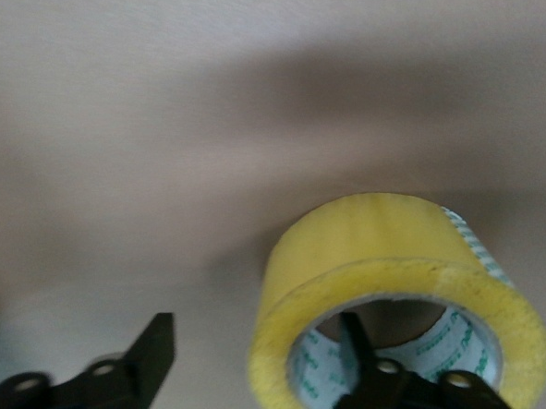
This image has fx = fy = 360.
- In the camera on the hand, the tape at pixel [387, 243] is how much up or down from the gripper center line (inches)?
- Approximately 2.0 inches up.
